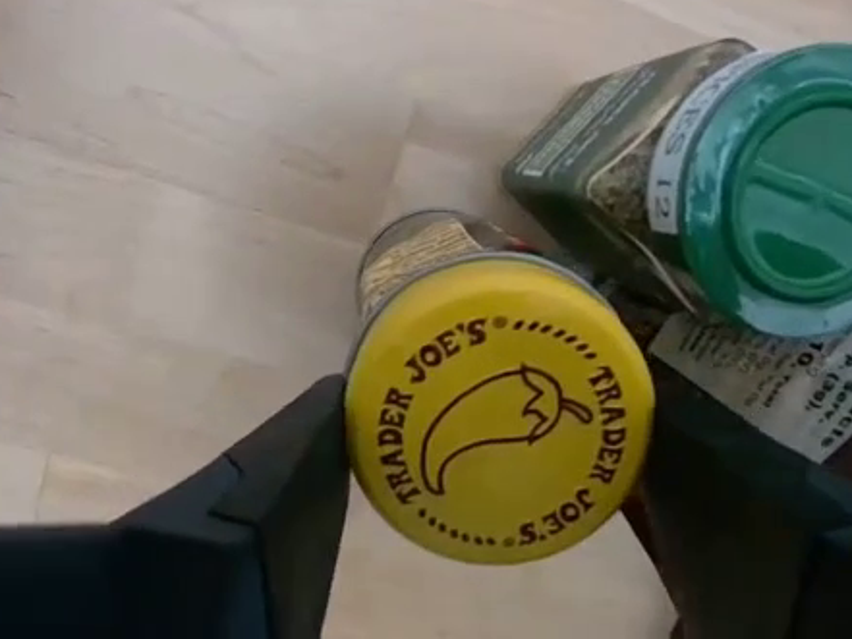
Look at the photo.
To grasp the lid near x=501, y=388, the gripper must open about 4.5 cm.
The lid near x=501, y=388 has a depth from the camera of 9.2 cm.
From where the picture was taken, the green-lidded jar near x=733, y=172 is about 9.3 cm away.
